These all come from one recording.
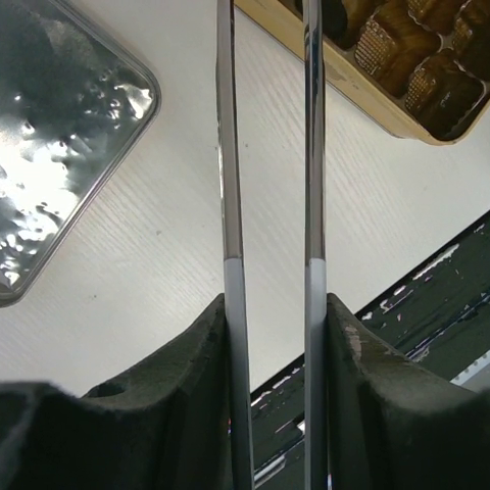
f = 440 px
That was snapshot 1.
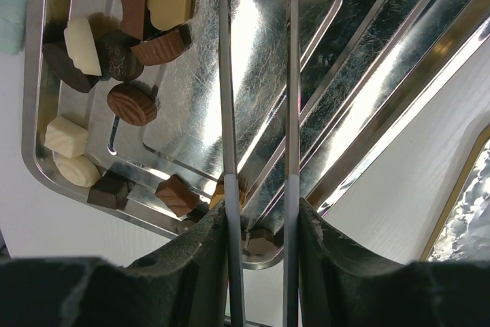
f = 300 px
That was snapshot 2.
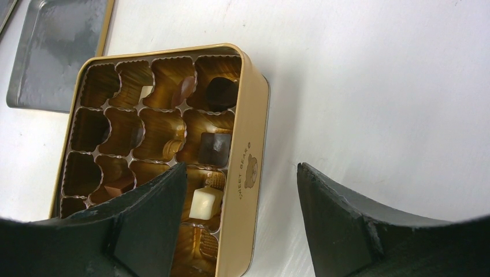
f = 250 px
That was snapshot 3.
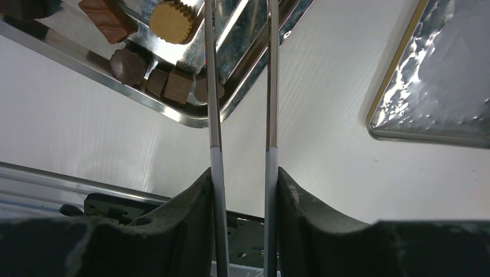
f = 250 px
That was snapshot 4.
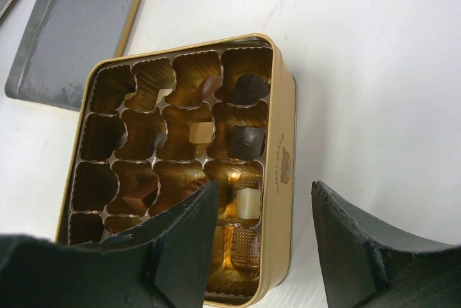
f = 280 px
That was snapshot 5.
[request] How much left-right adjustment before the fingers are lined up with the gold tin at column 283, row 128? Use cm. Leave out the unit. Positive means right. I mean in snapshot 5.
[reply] 1.4
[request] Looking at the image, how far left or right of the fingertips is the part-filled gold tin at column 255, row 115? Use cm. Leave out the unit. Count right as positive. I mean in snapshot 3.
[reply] 1.1
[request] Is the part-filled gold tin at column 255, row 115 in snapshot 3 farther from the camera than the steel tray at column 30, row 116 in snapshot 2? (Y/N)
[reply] N
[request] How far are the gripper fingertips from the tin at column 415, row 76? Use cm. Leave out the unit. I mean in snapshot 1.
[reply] 21.1
